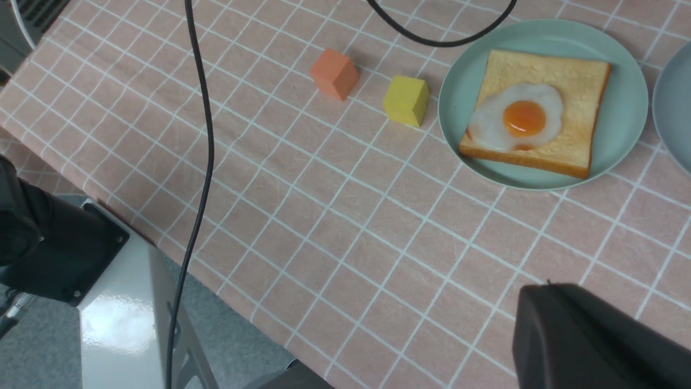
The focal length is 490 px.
Is an egg visible?

yes

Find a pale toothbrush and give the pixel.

This image doesn't seem to have a pale toothbrush in it.

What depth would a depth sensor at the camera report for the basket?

I can't find the basket in this picture.

